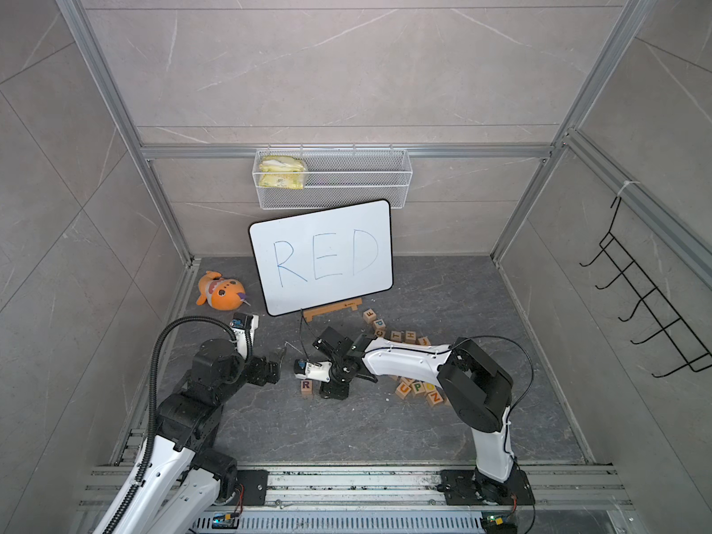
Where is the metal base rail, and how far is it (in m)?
(262, 494), 0.745 m
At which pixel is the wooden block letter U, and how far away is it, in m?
(403, 390), 0.875 m
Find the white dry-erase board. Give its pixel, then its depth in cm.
(310, 260), 95.3 cm
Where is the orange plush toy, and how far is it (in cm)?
(224, 294), 101.2 cm
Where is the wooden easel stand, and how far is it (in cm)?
(354, 304), 104.0 cm
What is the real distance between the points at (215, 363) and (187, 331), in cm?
57.5
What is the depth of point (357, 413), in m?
0.866
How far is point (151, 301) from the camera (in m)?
1.026
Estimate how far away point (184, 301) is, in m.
1.129
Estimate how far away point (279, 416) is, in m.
0.859
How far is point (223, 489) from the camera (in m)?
0.656
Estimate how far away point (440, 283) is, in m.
1.154
